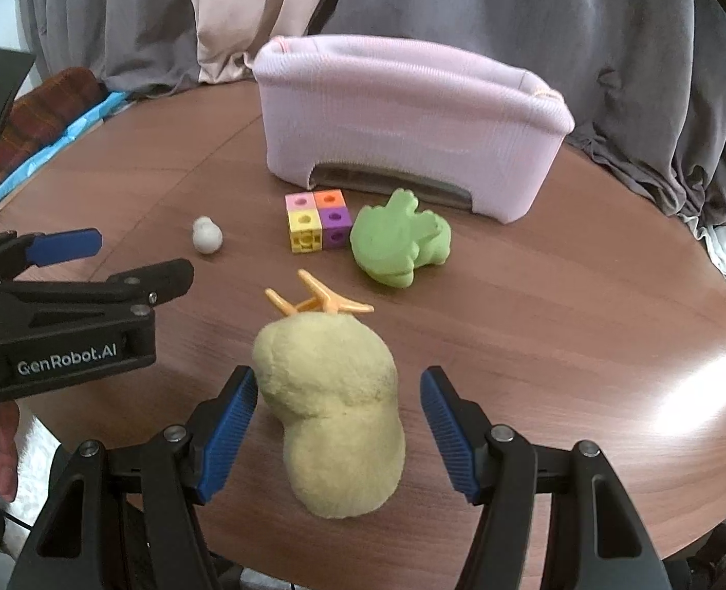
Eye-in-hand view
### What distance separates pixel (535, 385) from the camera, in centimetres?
15.8 centimetres

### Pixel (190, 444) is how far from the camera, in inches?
2.7 inches

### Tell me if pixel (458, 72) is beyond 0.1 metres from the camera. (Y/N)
Y

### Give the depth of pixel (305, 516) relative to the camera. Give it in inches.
4.3 inches

